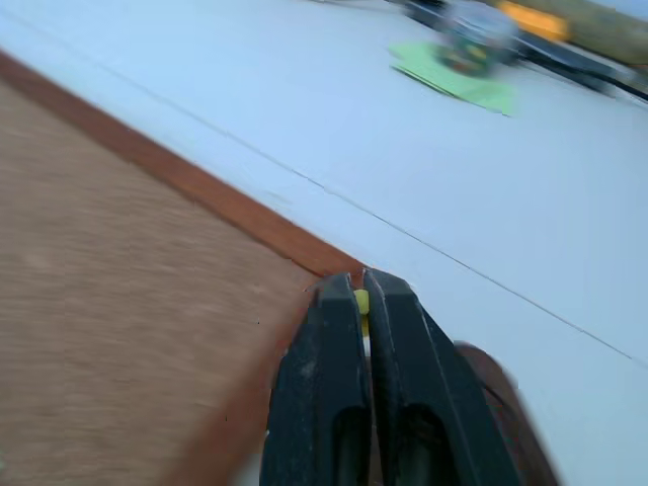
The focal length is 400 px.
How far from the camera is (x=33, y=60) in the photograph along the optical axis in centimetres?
25.3

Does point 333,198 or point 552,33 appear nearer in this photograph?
point 333,198

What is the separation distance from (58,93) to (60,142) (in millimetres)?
46

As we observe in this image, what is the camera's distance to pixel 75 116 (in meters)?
0.215

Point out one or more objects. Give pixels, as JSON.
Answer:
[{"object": "yellow pushpin", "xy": [361, 301]}]

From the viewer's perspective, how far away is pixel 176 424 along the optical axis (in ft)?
0.415

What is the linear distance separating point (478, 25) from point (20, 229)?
0.361m

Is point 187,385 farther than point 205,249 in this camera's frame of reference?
No

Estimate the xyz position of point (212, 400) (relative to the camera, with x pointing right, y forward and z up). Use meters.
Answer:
(-0.036, 0.133, -0.053)

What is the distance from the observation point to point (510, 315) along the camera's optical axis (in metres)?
0.191

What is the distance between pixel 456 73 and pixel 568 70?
142 mm

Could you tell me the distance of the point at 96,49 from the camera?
0.904ft

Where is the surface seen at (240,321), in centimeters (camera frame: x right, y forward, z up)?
(-3.0, 15.4, -3.0)

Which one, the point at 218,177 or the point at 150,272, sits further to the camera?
the point at 218,177

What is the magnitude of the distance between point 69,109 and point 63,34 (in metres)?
0.105

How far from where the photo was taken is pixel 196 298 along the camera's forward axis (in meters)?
0.157

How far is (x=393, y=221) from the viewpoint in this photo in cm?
21.8

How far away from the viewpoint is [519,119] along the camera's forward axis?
1.073 feet
